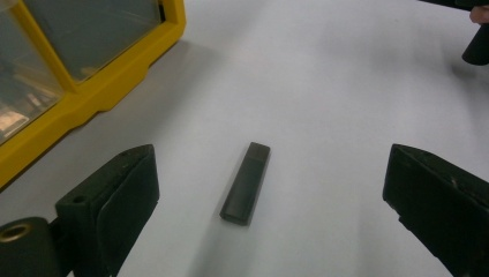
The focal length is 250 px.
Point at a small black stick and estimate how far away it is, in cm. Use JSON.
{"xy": [246, 182], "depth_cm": 17.1}
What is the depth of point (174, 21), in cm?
25.2
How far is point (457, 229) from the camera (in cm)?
6.6
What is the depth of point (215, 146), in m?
0.194
